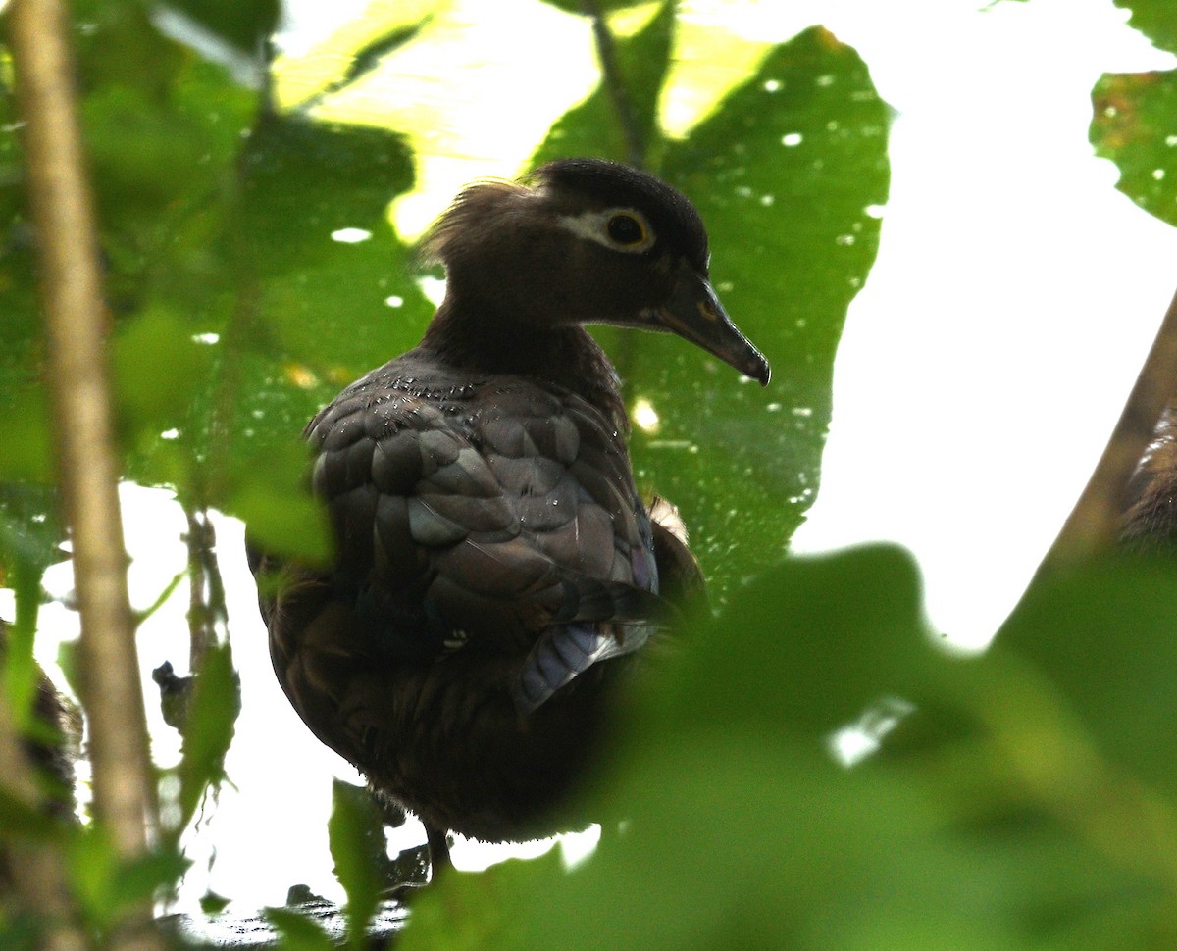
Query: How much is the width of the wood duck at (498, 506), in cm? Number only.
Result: 11.0
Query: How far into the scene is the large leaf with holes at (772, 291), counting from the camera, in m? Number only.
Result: 0.791
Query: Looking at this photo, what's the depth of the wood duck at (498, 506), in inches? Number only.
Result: 22.0
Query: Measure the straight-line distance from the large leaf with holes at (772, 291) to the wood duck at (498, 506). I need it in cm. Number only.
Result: 26.1
